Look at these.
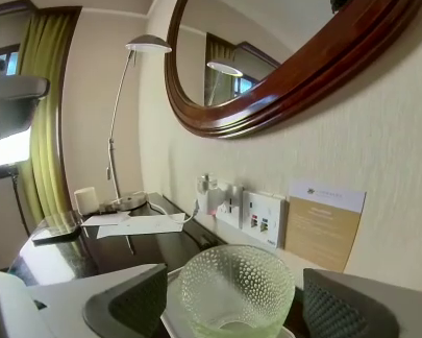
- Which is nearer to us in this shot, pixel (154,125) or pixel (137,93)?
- pixel (154,125)
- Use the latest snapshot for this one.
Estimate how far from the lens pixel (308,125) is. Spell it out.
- eighteen centimetres
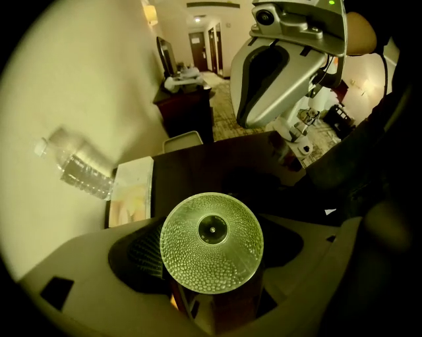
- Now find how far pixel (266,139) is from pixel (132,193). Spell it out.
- thirty-eight centimetres
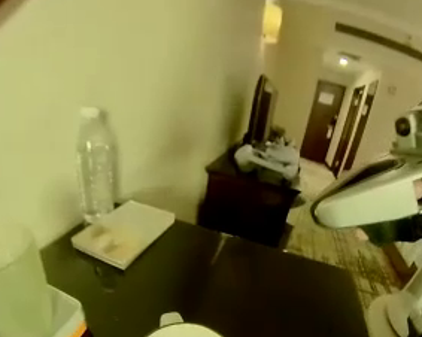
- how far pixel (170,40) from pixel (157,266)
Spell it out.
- sixty-two centimetres
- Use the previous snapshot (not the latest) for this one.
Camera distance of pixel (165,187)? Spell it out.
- twenty-one centimetres
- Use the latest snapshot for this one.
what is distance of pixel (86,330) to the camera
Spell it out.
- nineteen centimetres
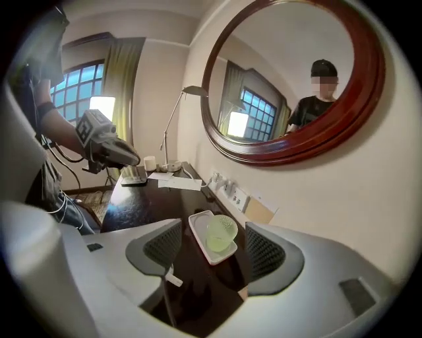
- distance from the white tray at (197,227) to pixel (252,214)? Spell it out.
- twenty centimetres
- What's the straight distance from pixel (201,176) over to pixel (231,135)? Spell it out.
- thirty-nine centimetres
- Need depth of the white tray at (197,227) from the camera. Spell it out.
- thirty-two centimetres
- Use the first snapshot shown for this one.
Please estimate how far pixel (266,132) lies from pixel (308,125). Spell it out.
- seven centimetres
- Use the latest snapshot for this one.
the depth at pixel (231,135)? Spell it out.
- thirty-nine centimetres
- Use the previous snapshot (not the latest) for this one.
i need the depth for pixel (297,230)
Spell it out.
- two hundred three centimetres
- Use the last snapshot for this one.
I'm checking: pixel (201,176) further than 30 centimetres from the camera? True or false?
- true
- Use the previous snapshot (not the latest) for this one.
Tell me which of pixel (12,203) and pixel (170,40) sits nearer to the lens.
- pixel (12,203)
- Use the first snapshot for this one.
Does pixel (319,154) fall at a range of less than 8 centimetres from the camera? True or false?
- false
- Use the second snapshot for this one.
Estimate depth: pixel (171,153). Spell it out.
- twenty-six centimetres
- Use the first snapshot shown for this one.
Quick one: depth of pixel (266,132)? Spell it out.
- twenty-four centimetres
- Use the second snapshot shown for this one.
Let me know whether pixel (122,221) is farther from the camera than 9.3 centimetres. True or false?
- true
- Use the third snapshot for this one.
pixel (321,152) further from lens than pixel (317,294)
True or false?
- true
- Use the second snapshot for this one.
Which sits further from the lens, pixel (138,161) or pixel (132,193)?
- pixel (138,161)
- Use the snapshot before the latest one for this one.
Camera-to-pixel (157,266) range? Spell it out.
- thirty-three centimetres
